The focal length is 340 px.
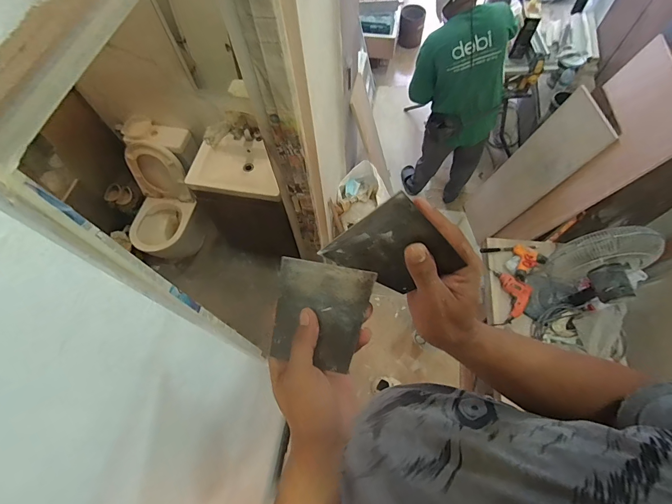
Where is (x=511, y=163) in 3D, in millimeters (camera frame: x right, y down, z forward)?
(1110, -563, 2155)

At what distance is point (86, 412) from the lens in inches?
15.94

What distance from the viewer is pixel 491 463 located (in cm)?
27.7

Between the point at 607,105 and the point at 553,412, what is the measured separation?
189.5cm

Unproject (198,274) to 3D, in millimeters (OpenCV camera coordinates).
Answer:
(-996, 165, 2466)

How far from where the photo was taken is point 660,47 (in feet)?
4.63

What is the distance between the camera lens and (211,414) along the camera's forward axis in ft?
2.30

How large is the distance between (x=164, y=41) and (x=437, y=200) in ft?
6.39

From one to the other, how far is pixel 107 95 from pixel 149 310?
202.7 centimetres

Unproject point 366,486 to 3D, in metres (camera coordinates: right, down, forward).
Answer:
(0.029, 0.222, 0.323)

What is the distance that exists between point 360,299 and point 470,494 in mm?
176

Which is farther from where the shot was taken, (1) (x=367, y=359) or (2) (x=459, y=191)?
(2) (x=459, y=191)

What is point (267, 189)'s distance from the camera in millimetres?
2023

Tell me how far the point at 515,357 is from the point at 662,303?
2.00 metres

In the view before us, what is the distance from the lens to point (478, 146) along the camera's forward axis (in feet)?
6.67

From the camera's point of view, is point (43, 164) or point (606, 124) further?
point (43, 164)

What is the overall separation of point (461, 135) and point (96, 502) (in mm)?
2008

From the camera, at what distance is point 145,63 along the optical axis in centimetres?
169.4

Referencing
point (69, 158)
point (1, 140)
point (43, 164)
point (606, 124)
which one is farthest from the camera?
point (43, 164)

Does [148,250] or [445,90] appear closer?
[445,90]

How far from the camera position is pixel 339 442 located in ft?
1.04

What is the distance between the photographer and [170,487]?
61.0cm

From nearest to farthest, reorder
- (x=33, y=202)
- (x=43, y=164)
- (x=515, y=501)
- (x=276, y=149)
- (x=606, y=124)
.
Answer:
1. (x=515, y=501)
2. (x=33, y=202)
3. (x=276, y=149)
4. (x=606, y=124)
5. (x=43, y=164)
